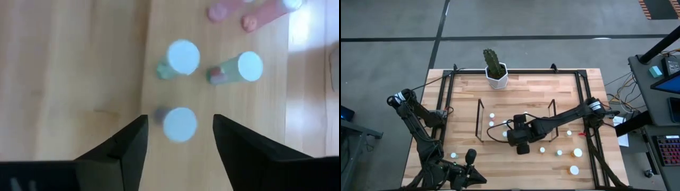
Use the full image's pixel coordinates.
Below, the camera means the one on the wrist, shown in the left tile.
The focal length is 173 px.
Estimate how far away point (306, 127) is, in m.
0.298
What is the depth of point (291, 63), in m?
0.296
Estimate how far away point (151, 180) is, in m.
0.183
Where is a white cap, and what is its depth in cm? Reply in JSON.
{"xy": [180, 123], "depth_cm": 13.1}
